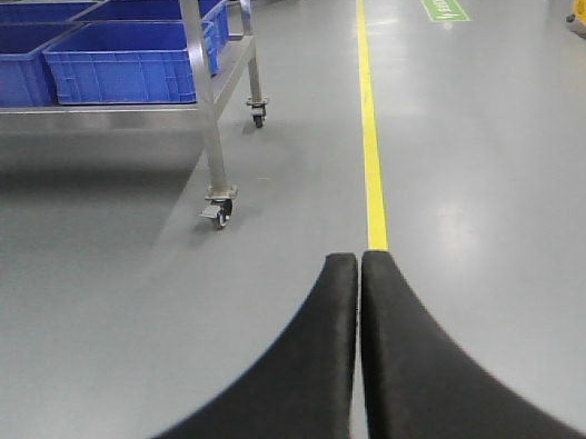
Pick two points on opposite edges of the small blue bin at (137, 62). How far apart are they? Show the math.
Physical size ≈ 40.2 cm
Endpoints: (49, 63), (189, 62)
Size in pixels = sqrt((189 - 49)^2 + (63 - 62)^2) = 140 px
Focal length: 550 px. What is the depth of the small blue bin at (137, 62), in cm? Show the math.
Distance = focal length * physical size / size in pixels = 550 * 40.2 / 140 = 157.9 cm
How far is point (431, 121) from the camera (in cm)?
237.4
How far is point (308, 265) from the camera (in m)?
1.55
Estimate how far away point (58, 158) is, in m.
2.15
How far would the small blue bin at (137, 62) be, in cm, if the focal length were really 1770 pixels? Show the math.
Distance = focal length * physical size / size in pixels = 1770 * 40.2 / 140 = 508.2 cm
